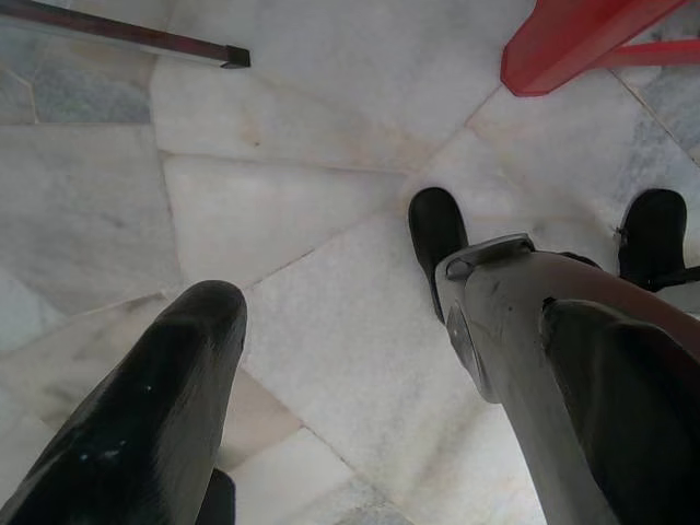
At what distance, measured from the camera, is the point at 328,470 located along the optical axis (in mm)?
671

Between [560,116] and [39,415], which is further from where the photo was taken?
[39,415]

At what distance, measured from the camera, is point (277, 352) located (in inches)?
25.54

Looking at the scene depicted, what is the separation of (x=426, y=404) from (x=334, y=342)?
162mm

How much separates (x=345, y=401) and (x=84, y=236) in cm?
44.9

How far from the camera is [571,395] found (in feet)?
0.296

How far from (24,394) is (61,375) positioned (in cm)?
7.2

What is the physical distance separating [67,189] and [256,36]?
13.59 inches

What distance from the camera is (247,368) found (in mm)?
655

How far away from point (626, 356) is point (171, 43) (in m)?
0.558

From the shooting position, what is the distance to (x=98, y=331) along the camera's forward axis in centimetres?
66.1

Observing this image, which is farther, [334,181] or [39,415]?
[39,415]

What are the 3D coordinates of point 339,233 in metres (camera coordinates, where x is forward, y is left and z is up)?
(0.618, 0.018, 0.036)

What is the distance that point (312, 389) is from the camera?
65.4 cm

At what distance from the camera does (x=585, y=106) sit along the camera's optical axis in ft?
1.884

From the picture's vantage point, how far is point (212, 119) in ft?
1.967

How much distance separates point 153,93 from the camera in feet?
1.959

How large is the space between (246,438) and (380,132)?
491 millimetres

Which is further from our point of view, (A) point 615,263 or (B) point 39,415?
(B) point 39,415

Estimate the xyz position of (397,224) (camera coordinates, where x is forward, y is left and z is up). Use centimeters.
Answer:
(61.3, -6.2, 4.8)

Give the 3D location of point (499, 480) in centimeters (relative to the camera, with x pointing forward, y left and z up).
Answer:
(65.6, -21.9, -33.0)

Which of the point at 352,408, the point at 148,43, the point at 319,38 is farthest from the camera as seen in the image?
the point at 352,408

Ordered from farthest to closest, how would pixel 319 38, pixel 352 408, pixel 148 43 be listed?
pixel 352 408
pixel 319 38
pixel 148 43
